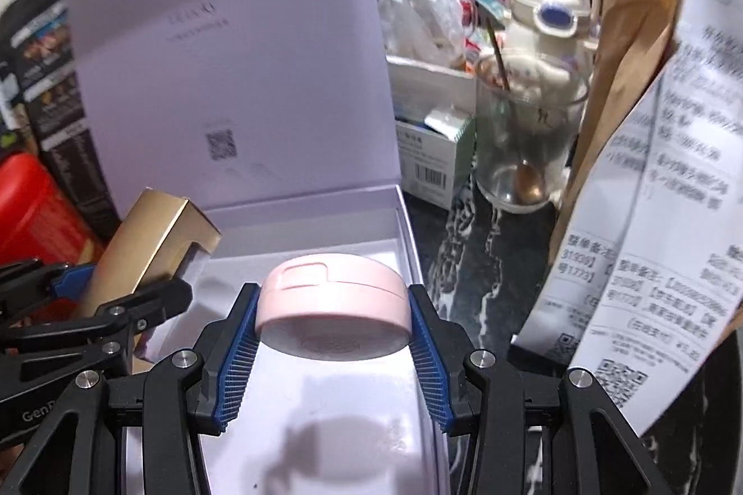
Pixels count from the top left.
Q: depth from camera for the round pink compact near (x=330, y=307)
A: 8.7 centimeters
Q: What's the grasp width for the round pink compact near (x=330, y=307)?
A: 4.4 centimeters
Q: Where along the depth axis is the lilac box near (x=224, y=18), counting from the camera?
A: 18.0 centimeters
